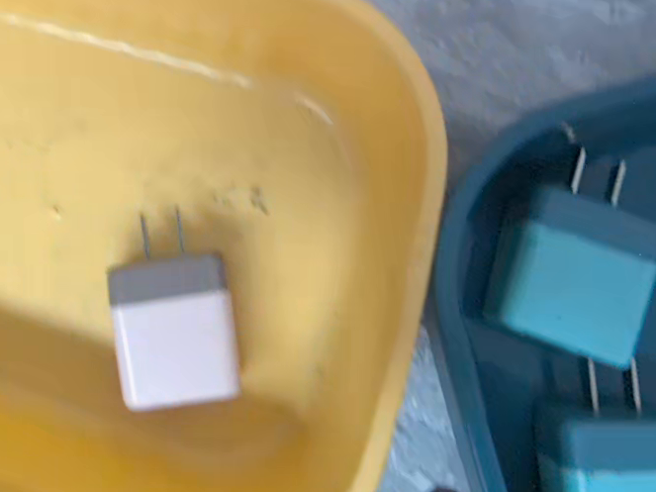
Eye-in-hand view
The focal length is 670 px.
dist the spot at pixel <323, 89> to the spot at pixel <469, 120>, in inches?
Approx. 2.3 in
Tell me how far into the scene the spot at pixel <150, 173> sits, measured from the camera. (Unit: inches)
Approx. 9.8 in
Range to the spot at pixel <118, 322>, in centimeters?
Approx. 22.2 cm
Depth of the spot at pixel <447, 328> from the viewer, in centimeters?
Approx. 19.6 cm
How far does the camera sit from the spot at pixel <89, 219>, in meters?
Approx. 0.247 m
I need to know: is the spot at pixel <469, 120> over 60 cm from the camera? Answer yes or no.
No
